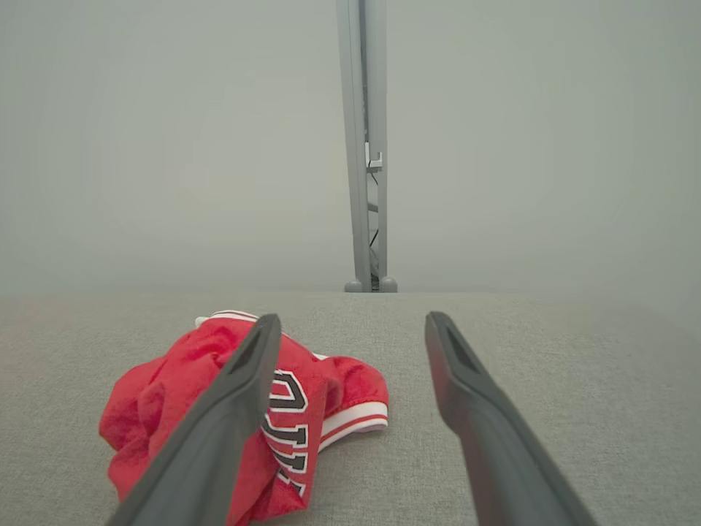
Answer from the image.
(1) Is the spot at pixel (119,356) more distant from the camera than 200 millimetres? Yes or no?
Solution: Yes
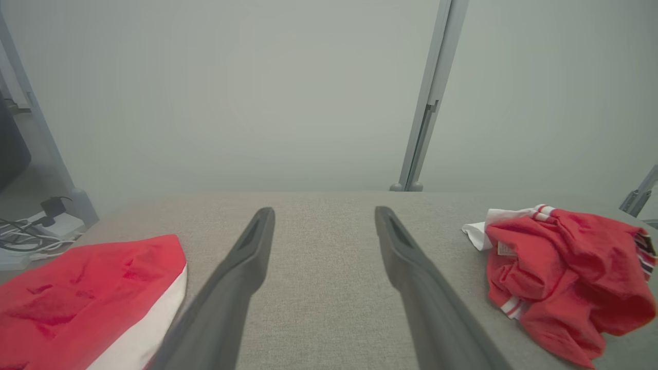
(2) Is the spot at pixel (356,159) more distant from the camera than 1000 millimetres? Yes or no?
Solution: No
